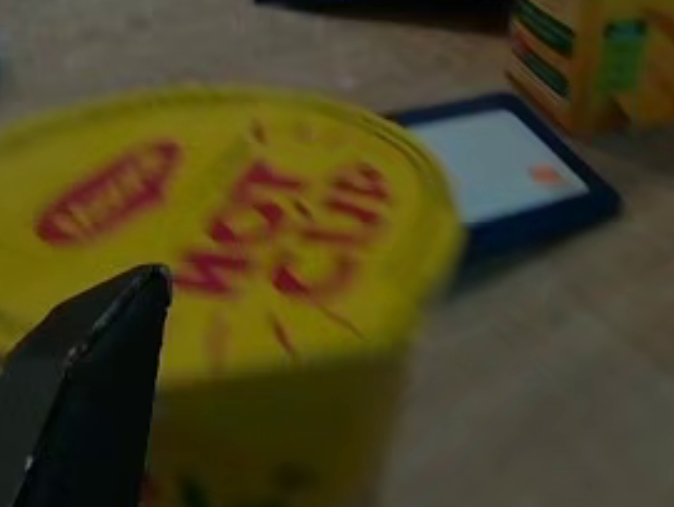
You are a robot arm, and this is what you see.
What depth does the camera see pixel (488, 343) at? (in m) Leave out the unit.

0.308

Give an estimate of the distance between the cup near (195, 410) and pixel (76, 73). (in m) Leave out the unit.

0.336

So how far is pixel (560, 420) from pixel (488, 343)? (in m) Leave out the unit.

0.036

Which one is more in the foreground, pixel (560, 420) or the cup near (195, 410)?

cup near (195, 410)

If I'm looking through this camera, how far away is pixel (552, 373)? (in m) Leave out the unit.

0.298

